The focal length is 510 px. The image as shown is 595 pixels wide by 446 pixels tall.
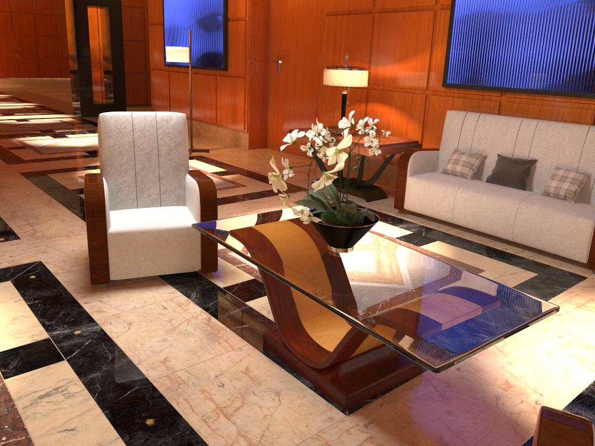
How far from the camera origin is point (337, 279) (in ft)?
6.71

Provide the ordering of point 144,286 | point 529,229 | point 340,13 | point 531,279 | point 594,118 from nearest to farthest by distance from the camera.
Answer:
point 144,286 → point 531,279 → point 529,229 → point 594,118 → point 340,13

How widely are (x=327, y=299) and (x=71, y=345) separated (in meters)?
1.32

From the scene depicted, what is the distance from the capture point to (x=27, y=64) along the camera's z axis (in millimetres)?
20145

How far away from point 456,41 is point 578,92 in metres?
1.21

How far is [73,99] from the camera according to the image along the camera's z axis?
431 inches

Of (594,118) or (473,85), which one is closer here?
(594,118)

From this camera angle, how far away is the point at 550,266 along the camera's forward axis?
3617 mm

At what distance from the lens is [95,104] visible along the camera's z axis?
10880 mm

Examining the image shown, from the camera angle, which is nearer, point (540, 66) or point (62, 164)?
point (540, 66)

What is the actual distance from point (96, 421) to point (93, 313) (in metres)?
0.88

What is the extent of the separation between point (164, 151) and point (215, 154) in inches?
156

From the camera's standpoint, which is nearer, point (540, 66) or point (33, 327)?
point (33, 327)

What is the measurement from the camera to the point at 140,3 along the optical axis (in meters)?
12.9

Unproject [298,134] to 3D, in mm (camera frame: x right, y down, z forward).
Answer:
(4, -286, 2165)

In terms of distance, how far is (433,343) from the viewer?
5.25 ft

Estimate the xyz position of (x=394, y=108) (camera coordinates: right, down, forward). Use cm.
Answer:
(104, -101, 550)

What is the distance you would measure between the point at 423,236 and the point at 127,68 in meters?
11.0

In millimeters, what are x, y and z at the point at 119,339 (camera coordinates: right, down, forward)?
(-853, 657, 2466)

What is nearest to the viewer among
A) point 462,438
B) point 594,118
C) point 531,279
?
point 462,438

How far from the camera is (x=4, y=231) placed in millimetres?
3860

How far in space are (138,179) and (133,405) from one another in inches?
63.5

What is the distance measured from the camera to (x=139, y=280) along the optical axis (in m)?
3.12
